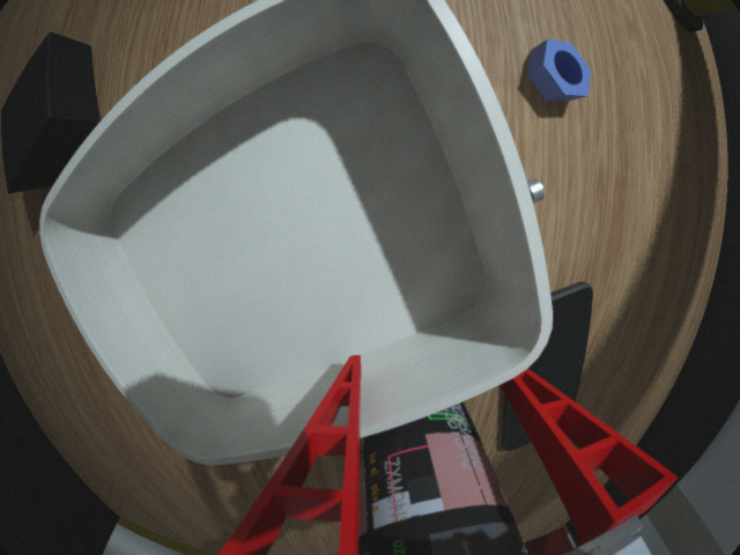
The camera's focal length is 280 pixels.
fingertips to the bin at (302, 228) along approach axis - 0.6 inches
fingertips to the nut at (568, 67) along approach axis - 0.5 inches
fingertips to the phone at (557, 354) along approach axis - 0.7 inches
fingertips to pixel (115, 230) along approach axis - 0.4 inches
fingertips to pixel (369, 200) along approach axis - 0.6 inches
